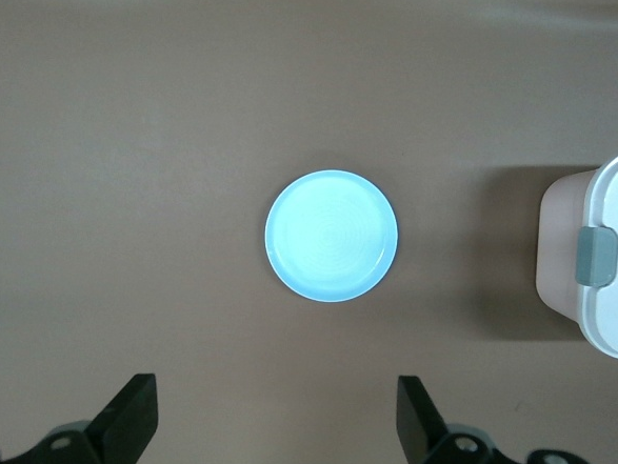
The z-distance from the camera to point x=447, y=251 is sixty centimetres.
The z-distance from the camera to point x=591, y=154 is fifty-nine centimetres.
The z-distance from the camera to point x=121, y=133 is fifty-eight centimetres.
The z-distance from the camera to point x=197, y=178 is fifty-eight centimetres.
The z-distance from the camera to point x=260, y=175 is fifty-eight centimetres.
